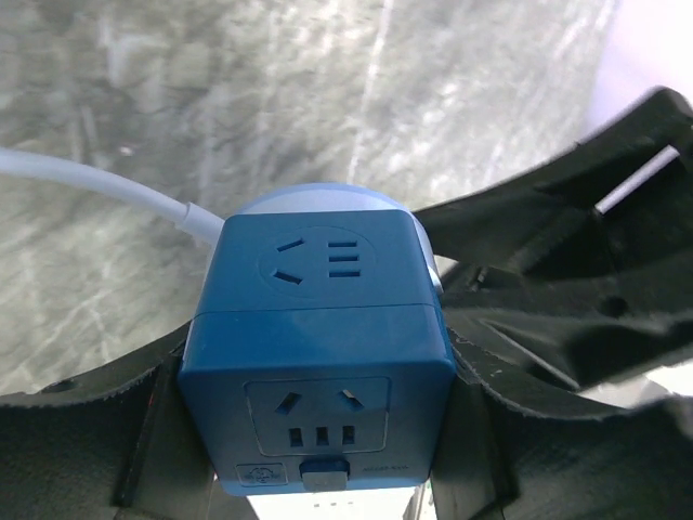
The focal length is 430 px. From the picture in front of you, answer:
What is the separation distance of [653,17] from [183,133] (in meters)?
0.598

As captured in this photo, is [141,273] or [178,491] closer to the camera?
[178,491]

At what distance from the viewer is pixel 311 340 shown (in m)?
0.089

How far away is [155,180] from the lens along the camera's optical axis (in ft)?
0.592

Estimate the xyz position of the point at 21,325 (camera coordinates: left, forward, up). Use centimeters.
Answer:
(12.9, 16.6, -2.5)

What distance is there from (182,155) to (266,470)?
0.136 metres

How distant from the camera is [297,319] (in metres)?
0.094

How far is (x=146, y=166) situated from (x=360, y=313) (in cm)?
12.8

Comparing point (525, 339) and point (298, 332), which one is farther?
point (525, 339)

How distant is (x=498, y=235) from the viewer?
19.2cm

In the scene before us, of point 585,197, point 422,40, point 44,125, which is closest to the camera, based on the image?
point 44,125

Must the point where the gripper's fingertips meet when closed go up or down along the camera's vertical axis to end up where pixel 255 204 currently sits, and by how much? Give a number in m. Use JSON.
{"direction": "up", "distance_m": 0.040}

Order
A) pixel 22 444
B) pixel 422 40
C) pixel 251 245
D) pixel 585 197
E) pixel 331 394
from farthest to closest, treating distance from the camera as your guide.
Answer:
pixel 422 40, pixel 585 197, pixel 251 245, pixel 331 394, pixel 22 444

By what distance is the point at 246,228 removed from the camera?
122 millimetres

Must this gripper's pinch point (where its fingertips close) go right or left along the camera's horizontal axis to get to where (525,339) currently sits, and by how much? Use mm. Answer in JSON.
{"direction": "right", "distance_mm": 74}

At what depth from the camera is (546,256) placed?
20.1 cm

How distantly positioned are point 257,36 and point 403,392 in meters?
0.166

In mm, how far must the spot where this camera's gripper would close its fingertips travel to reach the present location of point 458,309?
47

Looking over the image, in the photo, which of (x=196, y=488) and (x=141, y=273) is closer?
(x=196, y=488)

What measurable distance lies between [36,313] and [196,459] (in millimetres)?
113

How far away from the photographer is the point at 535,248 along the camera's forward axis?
19.8 cm

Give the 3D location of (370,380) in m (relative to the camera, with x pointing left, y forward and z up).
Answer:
(-0.005, 0.088, -0.025)

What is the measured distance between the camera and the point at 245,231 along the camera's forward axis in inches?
4.75

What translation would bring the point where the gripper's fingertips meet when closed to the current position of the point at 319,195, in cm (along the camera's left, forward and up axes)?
(0.3, 1.0, 4.3)

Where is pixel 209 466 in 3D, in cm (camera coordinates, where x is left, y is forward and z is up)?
(3.6, 11.2, -5.4)

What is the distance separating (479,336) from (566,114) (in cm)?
48.9

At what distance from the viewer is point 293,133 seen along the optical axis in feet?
0.737
